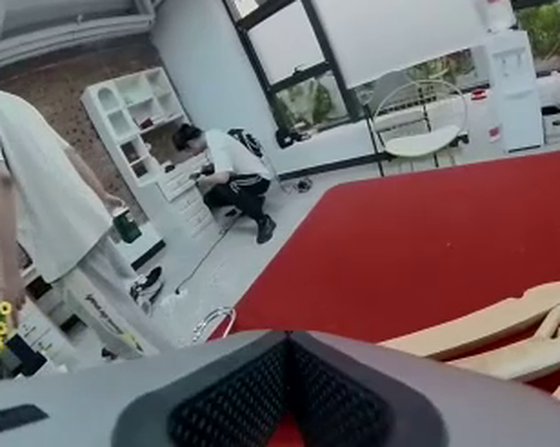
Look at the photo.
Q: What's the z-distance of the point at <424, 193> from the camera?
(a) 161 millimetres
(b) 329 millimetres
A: b
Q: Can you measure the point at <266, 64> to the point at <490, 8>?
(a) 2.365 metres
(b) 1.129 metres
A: a
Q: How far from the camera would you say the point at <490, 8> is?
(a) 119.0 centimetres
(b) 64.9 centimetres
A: a
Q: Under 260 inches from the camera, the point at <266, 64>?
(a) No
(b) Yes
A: b
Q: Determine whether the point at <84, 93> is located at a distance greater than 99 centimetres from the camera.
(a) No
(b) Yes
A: b
